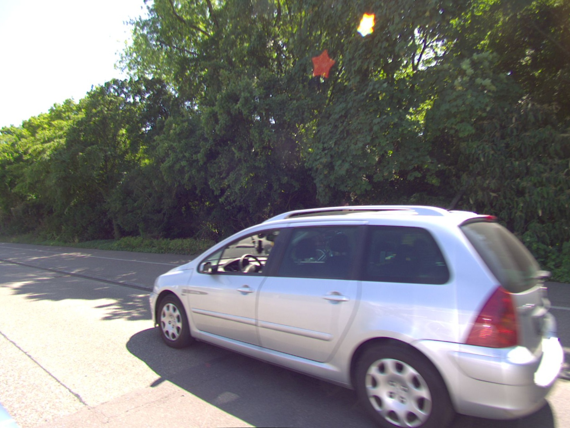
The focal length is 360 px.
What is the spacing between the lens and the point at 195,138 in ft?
42.5

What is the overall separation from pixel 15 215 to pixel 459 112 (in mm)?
38902

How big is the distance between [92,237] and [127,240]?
414cm

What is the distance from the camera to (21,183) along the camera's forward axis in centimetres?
3171

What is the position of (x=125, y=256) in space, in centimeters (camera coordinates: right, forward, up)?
(-524, 1137, -135)

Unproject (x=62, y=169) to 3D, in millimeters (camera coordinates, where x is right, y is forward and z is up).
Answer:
(-13991, 21481, 2727)

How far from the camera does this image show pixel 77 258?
11.2 meters

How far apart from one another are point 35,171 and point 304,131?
26250mm

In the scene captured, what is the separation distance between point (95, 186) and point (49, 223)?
6.60m

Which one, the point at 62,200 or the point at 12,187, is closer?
the point at 62,200

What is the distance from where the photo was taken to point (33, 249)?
1538cm

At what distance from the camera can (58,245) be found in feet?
54.3

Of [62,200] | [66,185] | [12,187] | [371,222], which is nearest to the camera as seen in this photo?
[371,222]

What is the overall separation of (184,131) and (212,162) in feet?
5.06

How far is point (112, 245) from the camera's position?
51.8 ft

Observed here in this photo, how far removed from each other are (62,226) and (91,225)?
3.19 metres

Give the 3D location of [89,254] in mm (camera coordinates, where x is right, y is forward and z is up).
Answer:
(-6990, 12267, -1391)

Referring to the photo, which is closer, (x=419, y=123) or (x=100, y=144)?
(x=419, y=123)

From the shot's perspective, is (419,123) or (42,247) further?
(42,247)

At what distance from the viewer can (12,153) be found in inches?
1275

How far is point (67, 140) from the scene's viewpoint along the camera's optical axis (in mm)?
20933

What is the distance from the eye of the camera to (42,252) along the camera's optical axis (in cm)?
1384

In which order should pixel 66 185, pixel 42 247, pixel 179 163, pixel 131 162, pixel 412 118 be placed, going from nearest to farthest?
pixel 412 118 → pixel 179 163 → pixel 42 247 → pixel 131 162 → pixel 66 185
